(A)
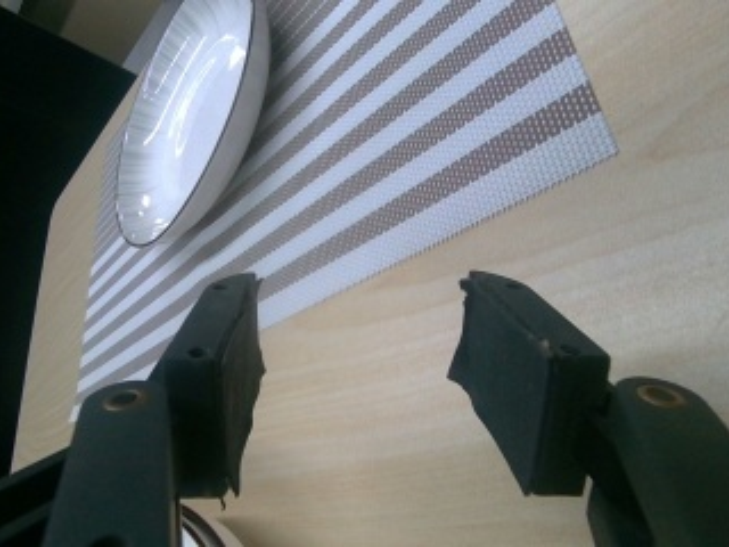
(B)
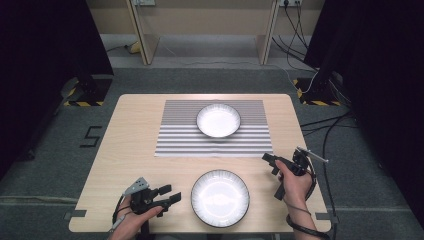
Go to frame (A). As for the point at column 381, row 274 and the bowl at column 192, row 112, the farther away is the bowl at column 192, row 112.
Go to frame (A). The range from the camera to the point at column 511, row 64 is 0.171 meters.
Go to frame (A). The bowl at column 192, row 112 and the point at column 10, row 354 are 1.149 meters apart.
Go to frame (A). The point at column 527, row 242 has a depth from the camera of 0.153 meters.
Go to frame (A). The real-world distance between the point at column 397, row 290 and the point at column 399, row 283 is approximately 0.003 meters.
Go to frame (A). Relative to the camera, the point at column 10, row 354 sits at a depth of 1.144 meters.
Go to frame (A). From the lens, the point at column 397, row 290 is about 0.184 meters away.
